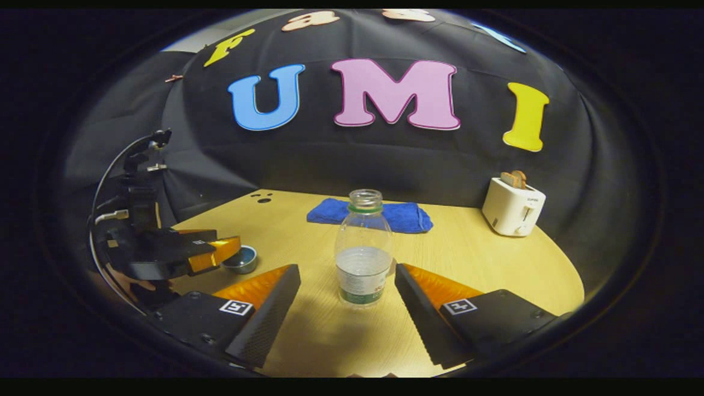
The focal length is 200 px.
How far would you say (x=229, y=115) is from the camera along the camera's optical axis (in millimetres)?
630

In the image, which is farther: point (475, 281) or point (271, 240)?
point (271, 240)

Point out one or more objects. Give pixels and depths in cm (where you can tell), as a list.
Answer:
- white toaster (513, 207): 36.9 cm
- blue towel (406, 217): 55.1 cm
- teacup (242, 258)
- bottle (363, 249): 19.2 cm

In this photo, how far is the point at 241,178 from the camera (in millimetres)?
816

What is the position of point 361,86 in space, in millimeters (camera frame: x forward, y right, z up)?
(494, 32, 386)

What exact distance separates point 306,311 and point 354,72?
68.3 cm

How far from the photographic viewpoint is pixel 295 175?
735 millimetres

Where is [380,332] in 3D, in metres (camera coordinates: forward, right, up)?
(0.202, 0.041, -0.211)

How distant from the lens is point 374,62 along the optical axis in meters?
0.442

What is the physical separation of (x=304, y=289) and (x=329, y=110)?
1.871ft

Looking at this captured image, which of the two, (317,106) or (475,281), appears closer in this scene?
(475,281)

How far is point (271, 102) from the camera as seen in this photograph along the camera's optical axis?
572mm

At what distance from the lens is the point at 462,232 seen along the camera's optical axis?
0.464m

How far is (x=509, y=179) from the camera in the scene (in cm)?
41.3

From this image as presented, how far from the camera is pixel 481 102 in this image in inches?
16.32

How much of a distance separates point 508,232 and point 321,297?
51.0 cm

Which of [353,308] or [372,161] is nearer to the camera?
[353,308]

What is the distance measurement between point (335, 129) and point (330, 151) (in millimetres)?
92
